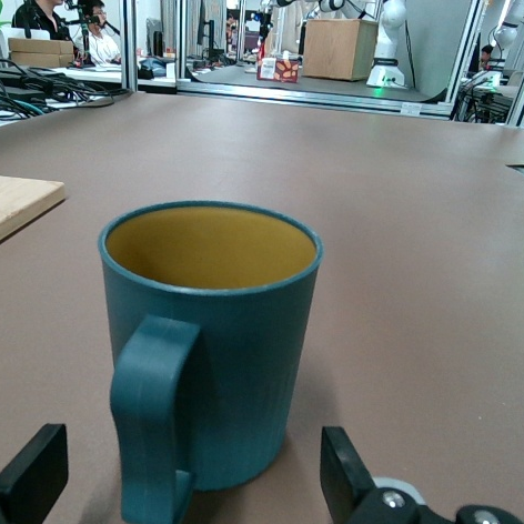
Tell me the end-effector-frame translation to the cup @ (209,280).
0.2 inches right / 2.2 inches up / 1.5 inches forward
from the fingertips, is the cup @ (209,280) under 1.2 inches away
No
